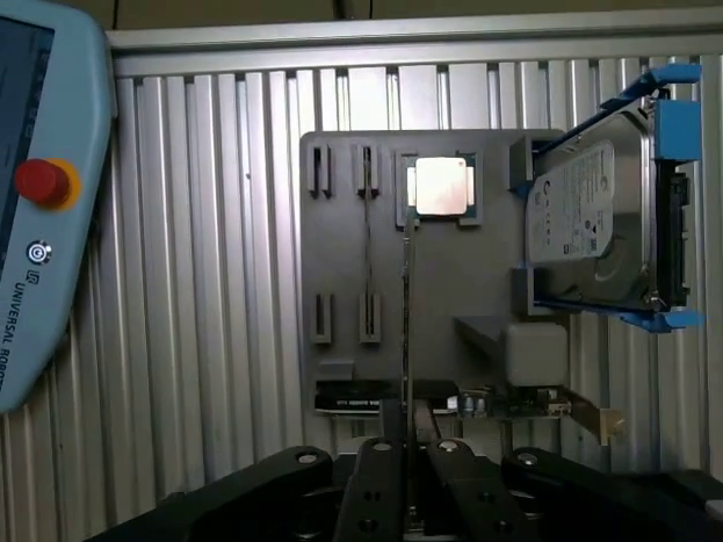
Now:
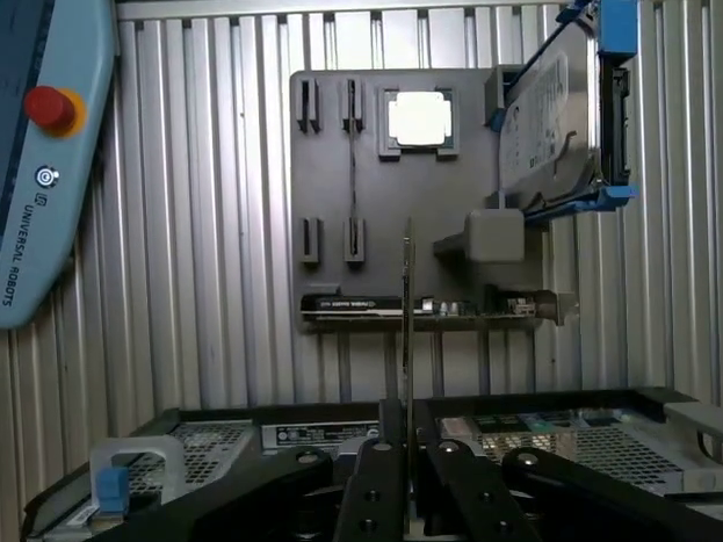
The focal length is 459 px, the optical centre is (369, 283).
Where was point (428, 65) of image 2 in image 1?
[448, 122]
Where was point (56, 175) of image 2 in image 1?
[49, 250]
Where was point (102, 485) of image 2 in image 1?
out of view
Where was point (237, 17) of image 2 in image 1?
[243, 73]
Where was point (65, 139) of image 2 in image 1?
[59, 212]
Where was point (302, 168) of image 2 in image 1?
[313, 237]
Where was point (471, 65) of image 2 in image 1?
[494, 122]
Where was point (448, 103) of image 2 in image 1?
[471, 170]
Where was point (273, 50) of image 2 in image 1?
[281, 107]
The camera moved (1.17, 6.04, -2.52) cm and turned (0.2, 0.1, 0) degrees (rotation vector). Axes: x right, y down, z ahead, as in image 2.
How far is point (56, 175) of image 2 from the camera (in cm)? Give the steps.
Same point in image 1: (49, 250)
Lens distortion: small
Without the rotation = (49, 250) rotated by (-0.2, -0.1, 0) degrees = (48, 252)
Disparity in y = 252 - 175 = 77 px
Pixels from centre = 252 - 283 = -31 px
Depth = (focal length · move down - pixels from centre · move ahead) / disparity = (459 · 6.04 - (-31) · (-2.52)) / 77 = (2772.36 - 78.12) / 77 = 2694.24 / 77 = 35.0 cm
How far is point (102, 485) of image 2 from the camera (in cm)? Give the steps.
Same point in image 1: out of view, so can't triangulate
Estimated depth ≈ 22.6 cm
